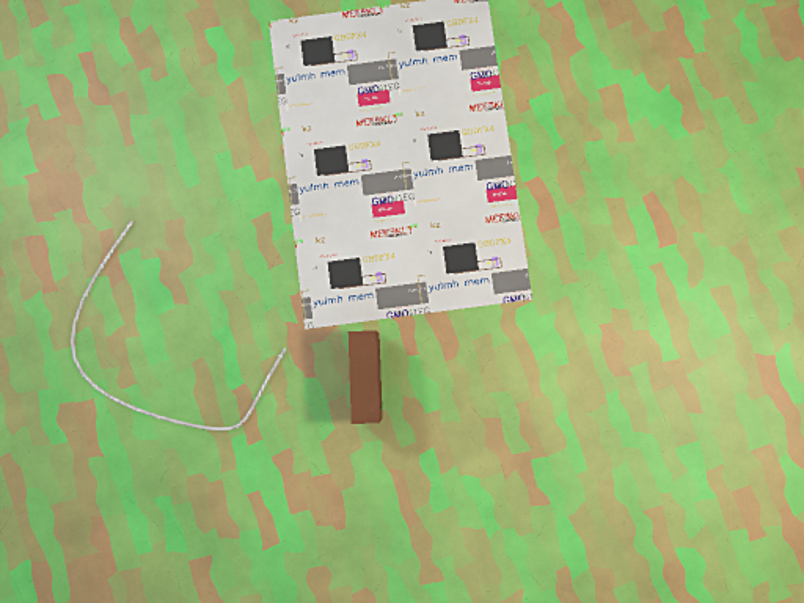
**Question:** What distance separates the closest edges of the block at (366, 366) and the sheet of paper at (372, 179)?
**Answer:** Approx. 11mm.

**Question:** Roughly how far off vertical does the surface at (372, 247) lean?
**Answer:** Approx. 90°.

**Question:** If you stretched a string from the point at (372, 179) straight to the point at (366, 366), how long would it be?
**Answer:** Approx. 181mm.

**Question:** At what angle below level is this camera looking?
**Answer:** Approx. 84°.

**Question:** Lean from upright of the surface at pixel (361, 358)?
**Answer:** Approx. 90°.

